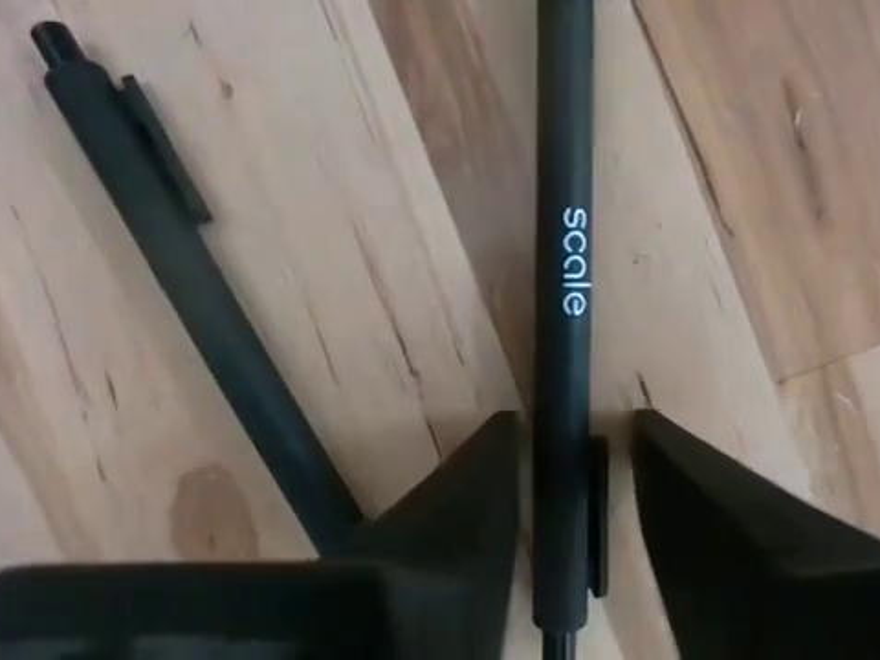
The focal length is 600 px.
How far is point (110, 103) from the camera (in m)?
0.08
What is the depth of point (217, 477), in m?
0.08
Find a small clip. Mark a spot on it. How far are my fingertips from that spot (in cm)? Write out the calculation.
Where the fingertips would meet: pixel (584, 431), depth ≈ 10.9 cm
Small clip: pixel (138, 107), depth ≈ 8.0 cm
Ahead = object depth - fingertip depth = 8.0 - 10.9 = -2.9 cm
Right of the fingertips ≈ -6.3 cm
Down from the fingertips ≈ -4.9 cm
Straight-line distance = sqrt(ahead^2 + right^2 + down^2) = sqrt((-2.9)^2 + (-6.3)^2 + (-4.9)^2) = 8.5 cm
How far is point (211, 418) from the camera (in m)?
0.08
